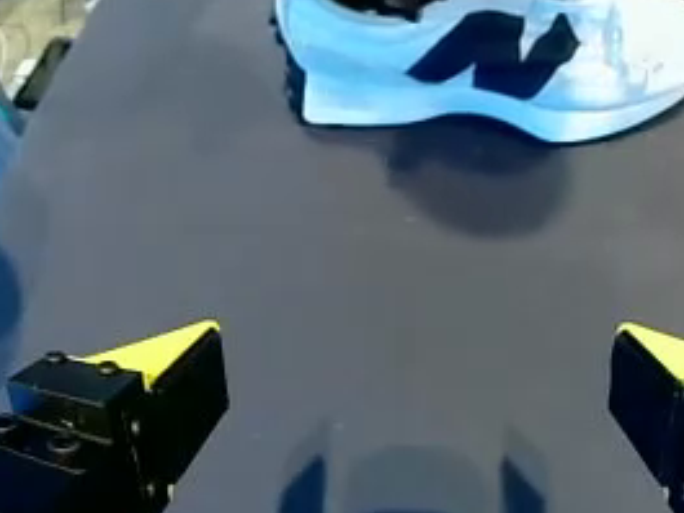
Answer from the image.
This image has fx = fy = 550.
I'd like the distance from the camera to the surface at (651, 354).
9.3 centimeters.
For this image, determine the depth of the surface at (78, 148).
36.5 centimeters.
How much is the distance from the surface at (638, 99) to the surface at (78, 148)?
38.7 centimeters.
